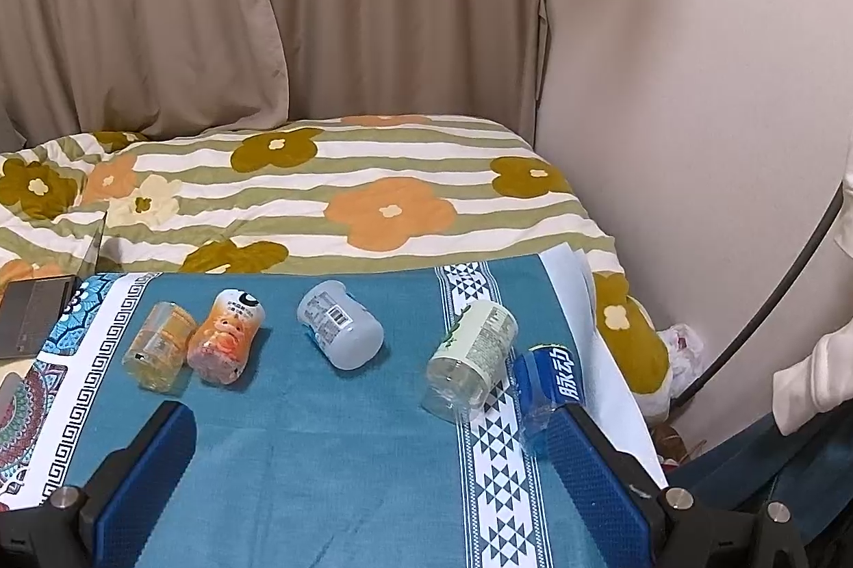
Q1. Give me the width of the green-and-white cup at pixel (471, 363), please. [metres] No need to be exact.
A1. approx. 0.07 metres

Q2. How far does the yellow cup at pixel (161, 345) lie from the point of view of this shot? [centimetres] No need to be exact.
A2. approx. 38 centimetres

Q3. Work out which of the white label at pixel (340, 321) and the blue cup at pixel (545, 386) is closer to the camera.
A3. the blue cup

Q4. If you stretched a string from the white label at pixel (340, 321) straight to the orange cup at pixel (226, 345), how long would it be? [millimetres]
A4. approx. 113 millimetres

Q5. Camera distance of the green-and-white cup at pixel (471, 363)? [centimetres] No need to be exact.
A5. approx. 35 centimetres

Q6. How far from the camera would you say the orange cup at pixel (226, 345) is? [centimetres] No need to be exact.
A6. approx. 39 centimetres

